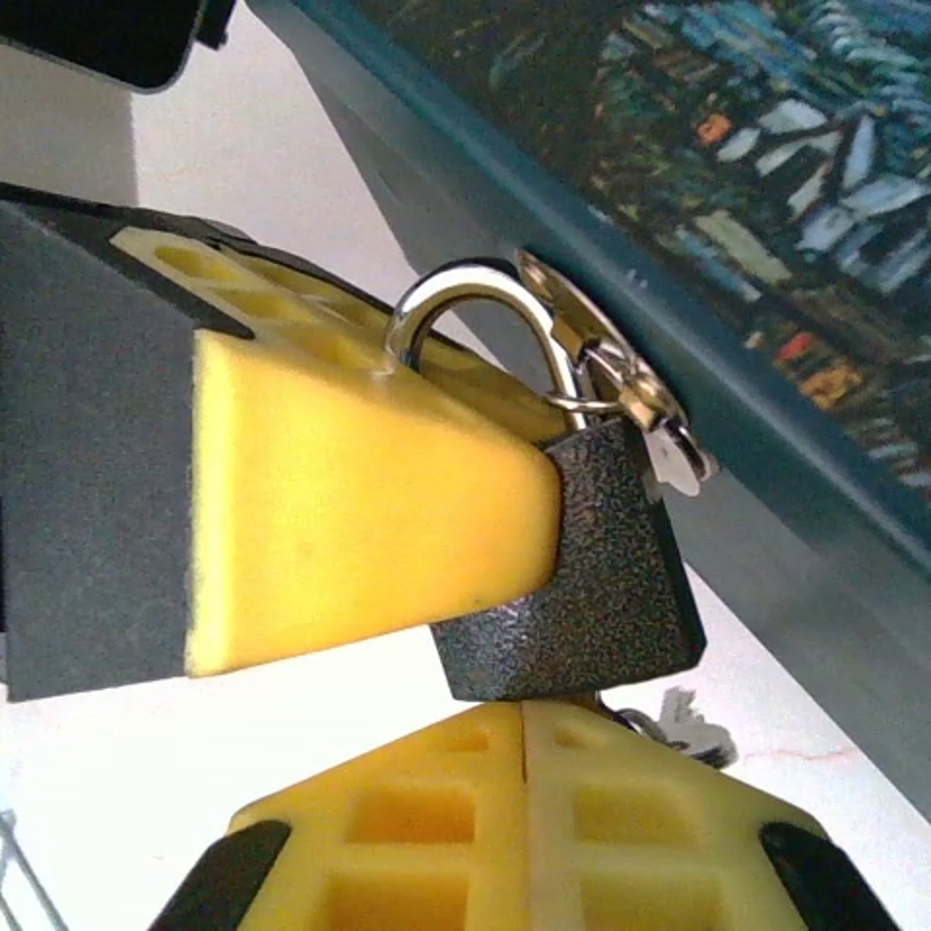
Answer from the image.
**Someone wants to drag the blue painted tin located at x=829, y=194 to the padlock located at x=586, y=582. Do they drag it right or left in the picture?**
left

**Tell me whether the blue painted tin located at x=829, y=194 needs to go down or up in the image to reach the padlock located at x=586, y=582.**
down

